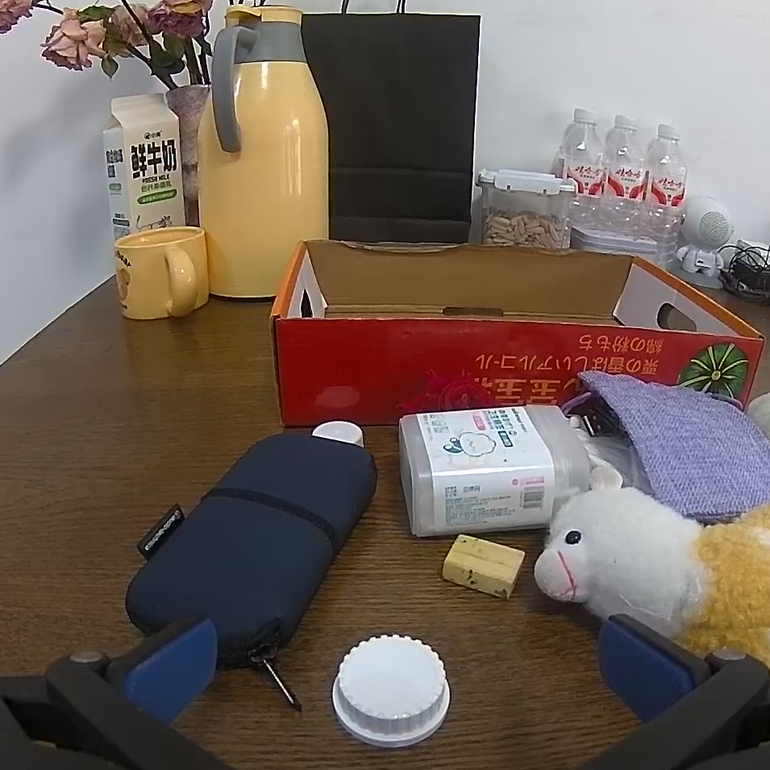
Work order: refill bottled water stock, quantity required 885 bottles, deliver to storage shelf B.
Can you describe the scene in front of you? I see a wooden table with a zip pouch, a ribbed cap, a small block, a plastic container and a plush animal near me. Behind them is an open cardboard box, and further back are a mug, a large jug, a milk carton, a dark paper bag and some bottles against a pale wall.
the small yellow block at (484, 567) how wide
(Unit: millimeters) Reply in plain English. In reality, the small yellow block at (484, 567) is 31 mm wide.
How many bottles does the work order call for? 885 bottles
The white ribbed cap at (391, 689) width? (Unit: millimeters) Reply in plain English. The white ribbed cap at (391, 689) is approximately 40 mm in width.
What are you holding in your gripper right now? My gripper is open and isn't holding anything.
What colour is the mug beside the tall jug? Yellow
What's the camera's distance to the small yellow block at (484, 567)? (Unit: millimeters) Reply in plain English. The small yellow block at (484, 567) appears at a camera distance of 249 mm.
